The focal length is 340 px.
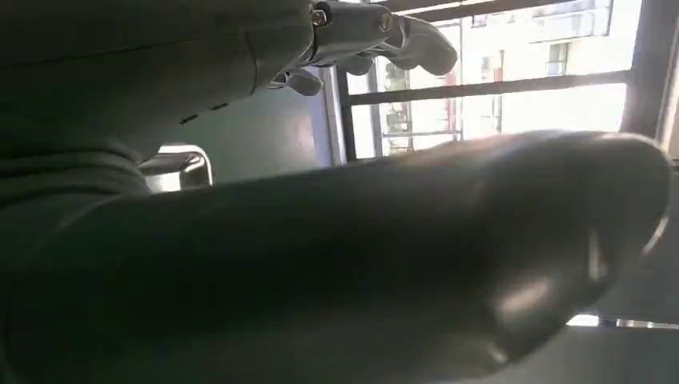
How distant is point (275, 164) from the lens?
521 mm

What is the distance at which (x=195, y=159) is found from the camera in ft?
0.887

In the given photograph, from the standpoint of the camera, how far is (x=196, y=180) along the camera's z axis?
0.274 metres
